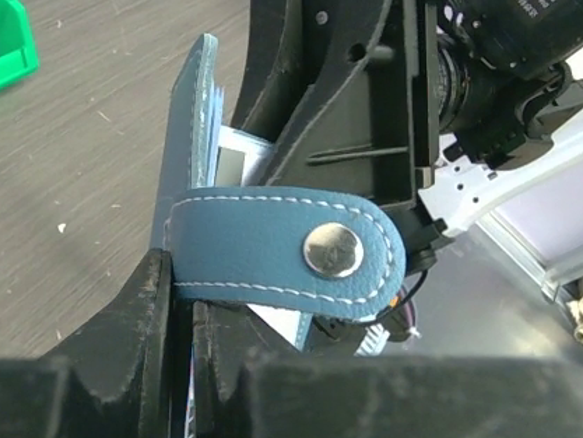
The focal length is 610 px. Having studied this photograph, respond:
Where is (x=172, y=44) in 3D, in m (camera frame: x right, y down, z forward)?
(-0.154, -0.226, 0.758)

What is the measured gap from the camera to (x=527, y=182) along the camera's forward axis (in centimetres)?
58.5

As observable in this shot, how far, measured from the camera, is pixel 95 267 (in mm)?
550

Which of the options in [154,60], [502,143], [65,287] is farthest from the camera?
[154,60]

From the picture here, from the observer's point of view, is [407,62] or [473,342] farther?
[473,342]

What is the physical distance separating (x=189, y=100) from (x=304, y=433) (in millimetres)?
117

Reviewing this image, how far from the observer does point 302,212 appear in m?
0.105

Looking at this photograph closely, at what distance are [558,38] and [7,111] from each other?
1.625ft

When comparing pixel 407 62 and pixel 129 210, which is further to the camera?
pixel 129 210

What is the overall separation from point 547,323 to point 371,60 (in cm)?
76.5

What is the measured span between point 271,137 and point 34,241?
0.367 m

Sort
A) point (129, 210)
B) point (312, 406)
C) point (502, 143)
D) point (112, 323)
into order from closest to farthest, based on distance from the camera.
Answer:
1. point (312, 406)
2. point (112, 323)
3. point (502, 143)
4. point (129, 210)

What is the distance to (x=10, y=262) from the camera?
1.653 feet

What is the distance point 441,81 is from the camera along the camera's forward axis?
287 millimetres

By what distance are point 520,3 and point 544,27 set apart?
0.015 metres

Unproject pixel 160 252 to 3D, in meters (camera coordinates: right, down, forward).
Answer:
(-0.029, 0.007, 0.131)

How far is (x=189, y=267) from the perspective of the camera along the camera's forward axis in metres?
0.113

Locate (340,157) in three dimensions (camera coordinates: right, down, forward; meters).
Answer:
(0.017, -0.023, 0.231)

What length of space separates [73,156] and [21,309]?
0.176 m

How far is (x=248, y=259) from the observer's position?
10.8 cm

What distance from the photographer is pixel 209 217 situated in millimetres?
112

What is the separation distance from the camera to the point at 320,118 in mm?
220

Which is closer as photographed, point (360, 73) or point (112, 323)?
point (112, 323)
